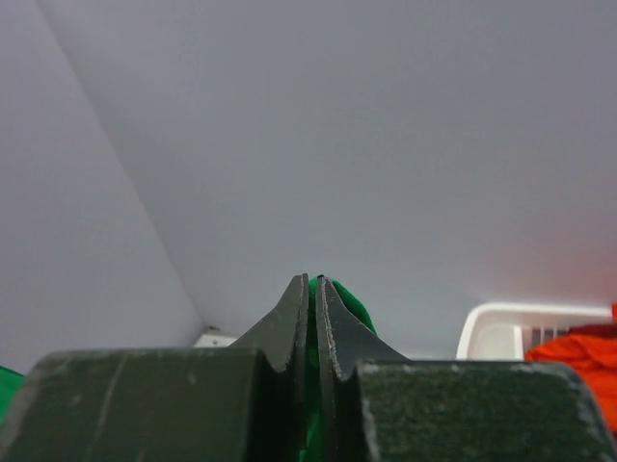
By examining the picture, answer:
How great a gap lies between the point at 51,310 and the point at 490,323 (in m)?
0.860

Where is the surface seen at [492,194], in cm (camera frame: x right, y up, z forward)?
(27.9, 6.7, 60.0)

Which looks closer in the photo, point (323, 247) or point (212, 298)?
point (323, 247)

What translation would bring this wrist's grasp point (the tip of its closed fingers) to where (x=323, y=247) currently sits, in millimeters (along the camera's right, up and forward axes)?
(16, -5, 641)

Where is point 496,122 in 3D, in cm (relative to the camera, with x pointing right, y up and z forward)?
(26.1, 16.5, 54.3)

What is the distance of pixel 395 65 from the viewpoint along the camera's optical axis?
0.557 meters

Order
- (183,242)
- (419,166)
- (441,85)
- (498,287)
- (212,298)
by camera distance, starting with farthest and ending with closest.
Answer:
(212,298) → (183,242) → (498,287) → (419,166) → (441,85)

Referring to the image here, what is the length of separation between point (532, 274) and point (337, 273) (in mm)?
366

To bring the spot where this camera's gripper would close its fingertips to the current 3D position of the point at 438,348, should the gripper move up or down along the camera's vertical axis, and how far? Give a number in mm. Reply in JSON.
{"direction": "down", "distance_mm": 223}

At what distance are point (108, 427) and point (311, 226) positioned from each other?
74.4 cm

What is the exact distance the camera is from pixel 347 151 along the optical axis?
25.92 inches

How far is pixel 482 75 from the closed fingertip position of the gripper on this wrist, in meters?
0.499

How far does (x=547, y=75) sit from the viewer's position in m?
0.491

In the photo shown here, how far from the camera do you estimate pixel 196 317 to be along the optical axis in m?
1.106

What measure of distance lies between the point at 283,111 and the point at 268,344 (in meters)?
0.635

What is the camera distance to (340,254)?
2.567ft

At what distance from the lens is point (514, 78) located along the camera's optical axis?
50.7cm

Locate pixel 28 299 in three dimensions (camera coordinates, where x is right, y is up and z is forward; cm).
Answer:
(-55.1, -12.0, 71.7)

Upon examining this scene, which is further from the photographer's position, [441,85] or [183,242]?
[183,242]

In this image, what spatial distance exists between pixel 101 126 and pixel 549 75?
2.876ft

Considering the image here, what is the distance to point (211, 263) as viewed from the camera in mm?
964

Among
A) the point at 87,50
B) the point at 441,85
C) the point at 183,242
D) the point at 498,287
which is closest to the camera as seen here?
the point at 441,85

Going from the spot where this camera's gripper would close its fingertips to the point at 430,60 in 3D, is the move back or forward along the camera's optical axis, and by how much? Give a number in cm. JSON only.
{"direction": "forward", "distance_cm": 38.5}

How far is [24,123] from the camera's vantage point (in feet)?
2.350

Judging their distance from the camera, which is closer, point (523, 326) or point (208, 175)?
point (523, 326)

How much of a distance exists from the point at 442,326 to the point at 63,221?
0.812m

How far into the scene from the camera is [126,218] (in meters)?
0.910
